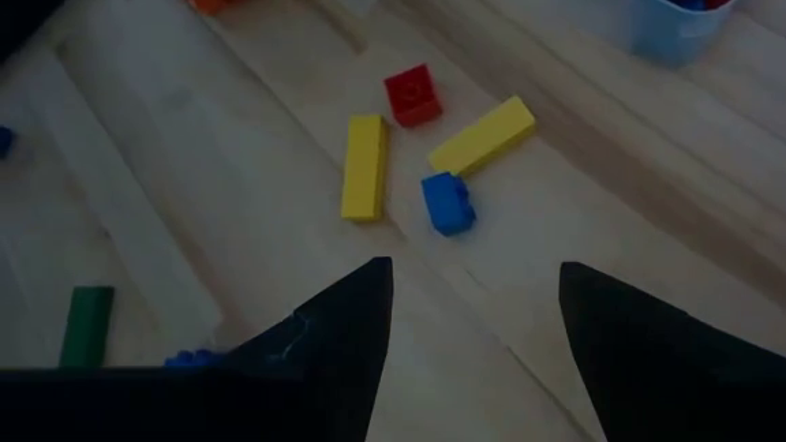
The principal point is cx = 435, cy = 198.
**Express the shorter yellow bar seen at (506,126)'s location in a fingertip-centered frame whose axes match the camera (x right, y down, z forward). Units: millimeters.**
(32, -65, 178)

